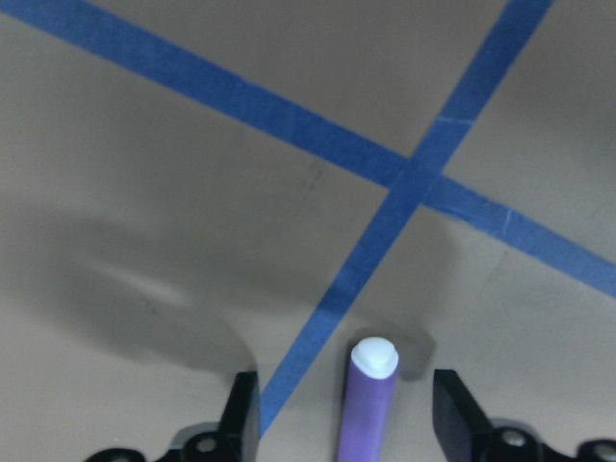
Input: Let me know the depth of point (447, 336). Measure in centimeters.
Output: Approximately 15.1 centimeters
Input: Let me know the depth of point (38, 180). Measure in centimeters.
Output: Approximately 11.5 centimeters
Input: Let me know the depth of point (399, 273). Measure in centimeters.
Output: Approximately 13.7 centimeters
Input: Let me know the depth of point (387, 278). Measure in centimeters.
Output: Approximately 13.8 centimeters
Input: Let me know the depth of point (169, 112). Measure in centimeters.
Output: Approximately 11.0 centimeters
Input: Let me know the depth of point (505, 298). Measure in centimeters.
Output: Approximately 14.5 centimeters
